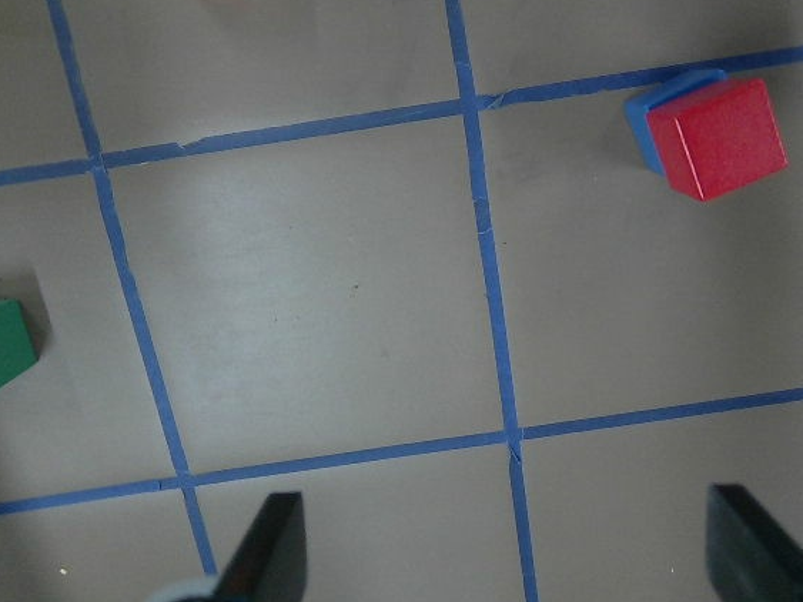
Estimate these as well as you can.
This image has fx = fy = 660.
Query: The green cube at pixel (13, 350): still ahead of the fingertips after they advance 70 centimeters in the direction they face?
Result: No.
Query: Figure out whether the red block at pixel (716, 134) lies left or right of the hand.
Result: That's right.
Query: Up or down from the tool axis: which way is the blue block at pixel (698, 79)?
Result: Move up.
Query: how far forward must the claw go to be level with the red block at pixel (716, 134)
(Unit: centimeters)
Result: About 19.6 centimeters.
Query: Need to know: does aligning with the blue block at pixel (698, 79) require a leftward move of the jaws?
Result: No.
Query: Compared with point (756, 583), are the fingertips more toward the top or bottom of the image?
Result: The fingertips are nearer the top of the image than point (756, 583).
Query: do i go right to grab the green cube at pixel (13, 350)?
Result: No.
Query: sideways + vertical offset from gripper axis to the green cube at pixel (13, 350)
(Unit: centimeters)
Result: You'd move 30.9 centimeters left and 3.2 centimeters down.
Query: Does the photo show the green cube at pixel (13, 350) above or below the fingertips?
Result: The green cube at pixel (13, 350) appears above the fingertips in the photo.
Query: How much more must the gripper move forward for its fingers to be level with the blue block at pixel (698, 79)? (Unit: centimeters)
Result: Around 24.3 centimeters forward.
